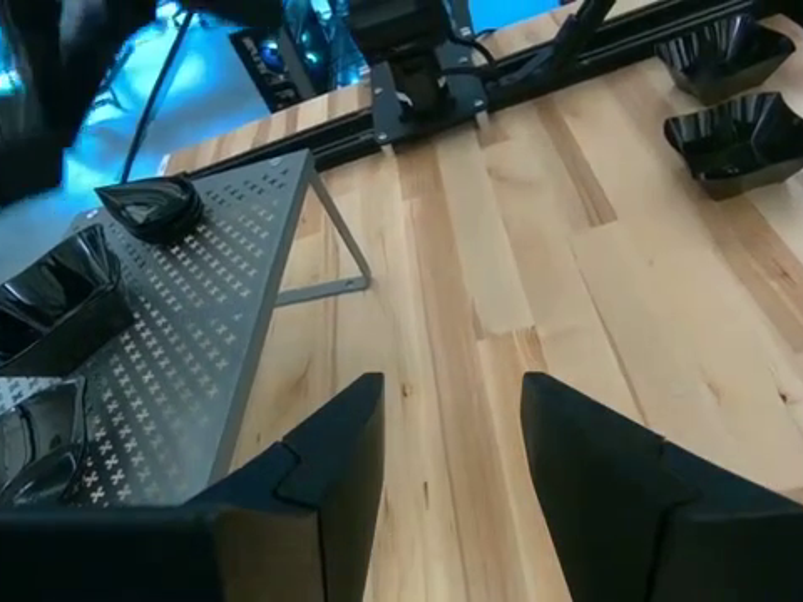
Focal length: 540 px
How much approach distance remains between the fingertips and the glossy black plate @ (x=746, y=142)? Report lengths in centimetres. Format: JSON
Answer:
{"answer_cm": 34.2}
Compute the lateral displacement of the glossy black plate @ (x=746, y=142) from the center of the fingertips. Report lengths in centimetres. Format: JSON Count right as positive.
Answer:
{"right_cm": 25.4}
